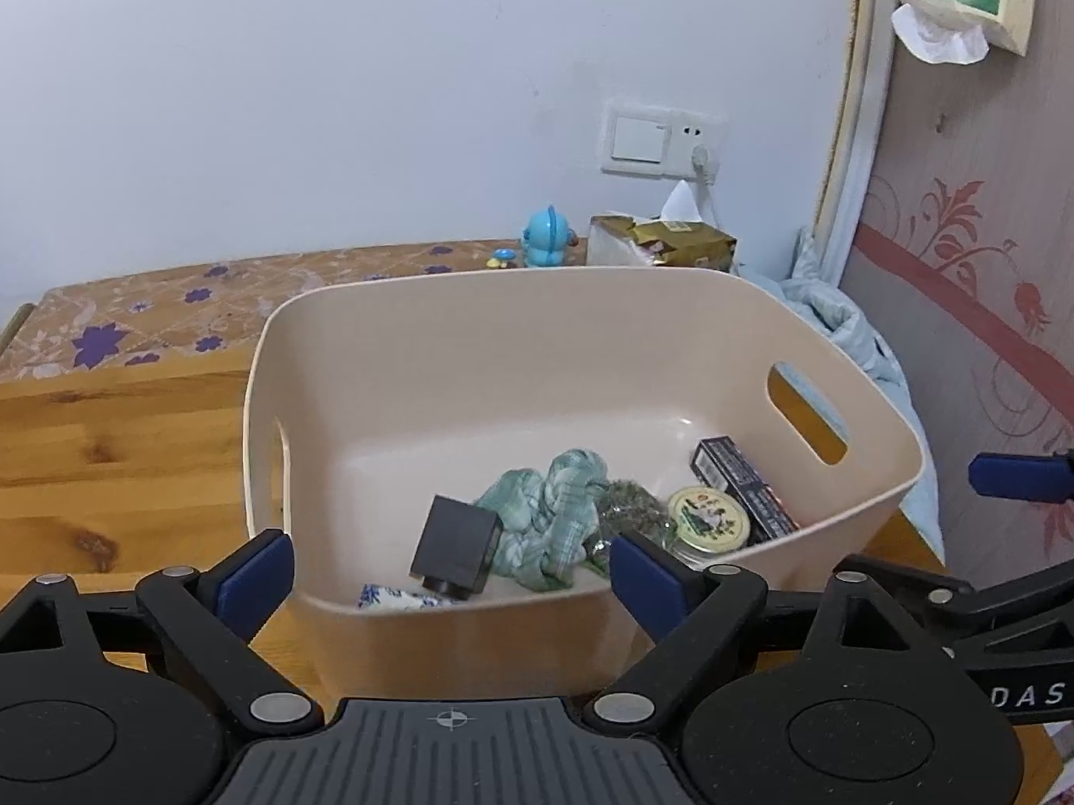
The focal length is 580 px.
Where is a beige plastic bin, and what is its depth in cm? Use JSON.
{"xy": [580, 356], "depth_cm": 36.2}
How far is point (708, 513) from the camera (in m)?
0.307
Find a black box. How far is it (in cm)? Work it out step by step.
Location: (455, 546)
Edges: (420, 538), (491, 561)
Size in pixels = √((491 - 420)² + (561 - 538)²) = 75 px
Physical size ≈ 3.6 cm
Distance = focal length · physical size / size in pixels = 580 · 3.6 / 75 = 27.8 cm
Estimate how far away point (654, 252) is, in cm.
52.2
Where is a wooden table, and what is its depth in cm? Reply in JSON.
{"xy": [88, 450], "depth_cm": 36.2}
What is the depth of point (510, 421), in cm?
37.8
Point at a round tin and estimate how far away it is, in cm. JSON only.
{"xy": [709, 516], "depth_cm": 30.4}
